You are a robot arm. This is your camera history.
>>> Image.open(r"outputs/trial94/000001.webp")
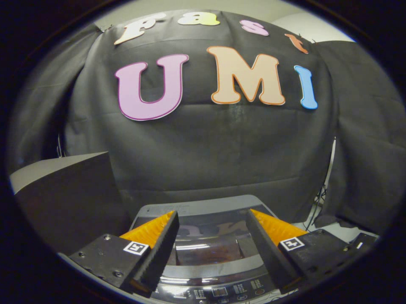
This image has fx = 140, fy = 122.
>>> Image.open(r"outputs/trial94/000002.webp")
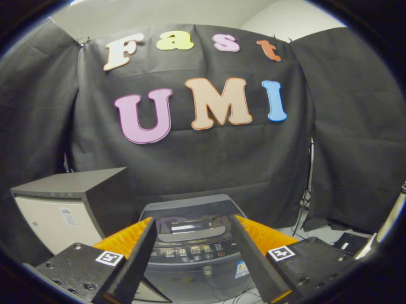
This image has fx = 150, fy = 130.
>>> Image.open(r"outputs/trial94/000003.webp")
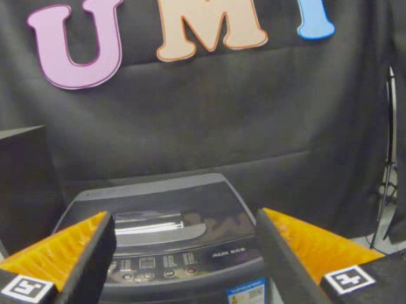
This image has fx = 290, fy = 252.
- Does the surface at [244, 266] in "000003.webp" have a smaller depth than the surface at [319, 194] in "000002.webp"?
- Yes.
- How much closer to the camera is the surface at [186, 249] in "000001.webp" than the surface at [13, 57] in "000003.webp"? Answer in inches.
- 17.7 inches.
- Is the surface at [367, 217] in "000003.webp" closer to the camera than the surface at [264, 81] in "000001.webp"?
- No.
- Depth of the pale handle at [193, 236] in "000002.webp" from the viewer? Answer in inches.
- Approx. 15.3 inches.
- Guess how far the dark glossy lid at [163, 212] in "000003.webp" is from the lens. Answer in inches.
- Approx. 22.3 inches.
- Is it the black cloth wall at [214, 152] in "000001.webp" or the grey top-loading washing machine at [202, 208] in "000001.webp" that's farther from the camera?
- The black cloth wall.
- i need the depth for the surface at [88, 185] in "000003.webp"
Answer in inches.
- Approx. 32.2 inches.
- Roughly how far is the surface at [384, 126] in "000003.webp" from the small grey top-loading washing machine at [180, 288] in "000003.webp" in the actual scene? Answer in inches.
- Approx. 40.7 inches.
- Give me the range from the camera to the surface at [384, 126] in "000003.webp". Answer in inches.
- Approx. 39.2 inches.
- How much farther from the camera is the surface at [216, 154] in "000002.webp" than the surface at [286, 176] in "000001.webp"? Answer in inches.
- 8.3 inches.
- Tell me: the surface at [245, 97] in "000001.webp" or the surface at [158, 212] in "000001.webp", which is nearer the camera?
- The surface at [158, 212] in "000001.webp".
